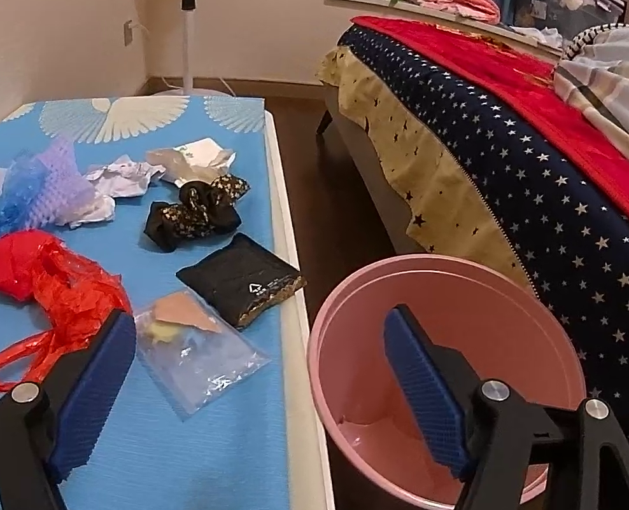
- What is the depth value of the red plastic bag at [56, 287] (cm)? Use a full sentence.
- The red plastic bag at [56, 287] has a depth from the camera of 23.7 centimeters.
- Guess how far the black packet at [240, 281] is from the lens. Measure in cm. Use a full sentence.
- The range from the camera to the black packet at [240, 281] is 30.1 centimeters.
- How far away from the viewer does the black gold-dotted wrapper at [196, 211] sit (cm)? Use a full sentence.
- The distance between the lens and the black gold-dotted wrapper at [196, 211] is 32.2 centimeters.
- Range to pixel [477, 241] (cm)? Use a full sentence.
- Pixel [477, 241] has a depth from the camera of 43.7 centimeters.
- closer one? pixel [431, 237] / the bed at [578, 192]
Use a full sentence.
- In the depth comparison of pixel [431, 237] and the bed at [578, 192], the closer one is the bed at [578, 192].
- How far into the scene is the pink bin at [505, 332], counting from the camera (cm)? Use a full sentence.
- The camera sees the pink bin at [505, 332] at a depth of 36.3 centimeters.
- i need the depth for pixel [448, 329]
Measure in cm. Use a full sentence.
- Pixel [448, 329] appears at a camera distance of 40.0 centimeters.
- So is pixel [123, 349] further from the camera than 21 centimeters, would you say?
- no
